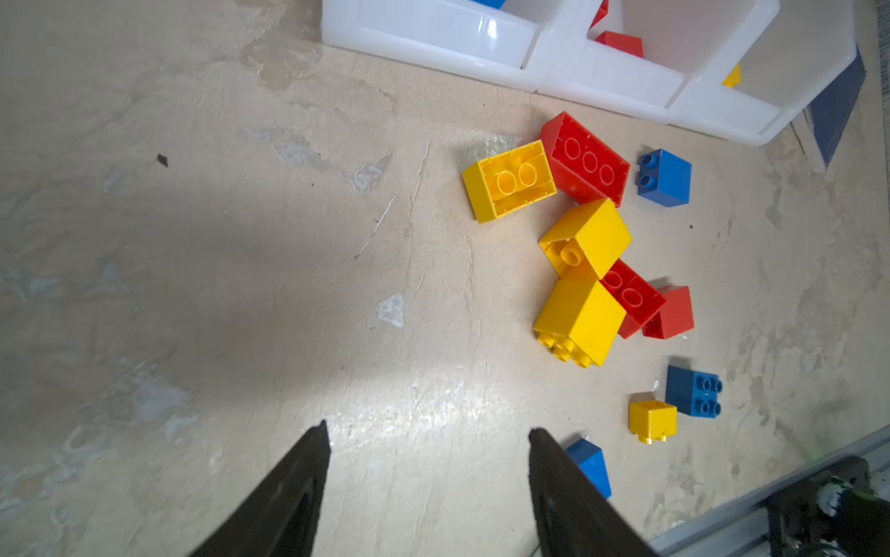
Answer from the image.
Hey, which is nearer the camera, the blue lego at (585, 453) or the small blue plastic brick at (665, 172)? the blue lego
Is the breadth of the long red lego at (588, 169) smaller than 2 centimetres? no
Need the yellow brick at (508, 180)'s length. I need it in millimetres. 53 millimetres
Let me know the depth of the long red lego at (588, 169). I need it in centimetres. 20.6 centimetres
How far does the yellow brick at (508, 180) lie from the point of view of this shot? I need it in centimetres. 18.2 centimetres
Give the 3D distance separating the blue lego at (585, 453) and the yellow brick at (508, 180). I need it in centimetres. 17.4 centimetres
